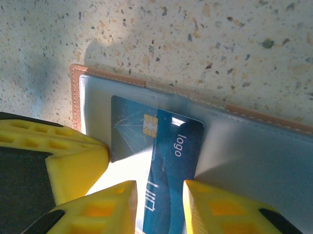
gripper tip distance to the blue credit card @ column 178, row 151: 2.1 centimeters
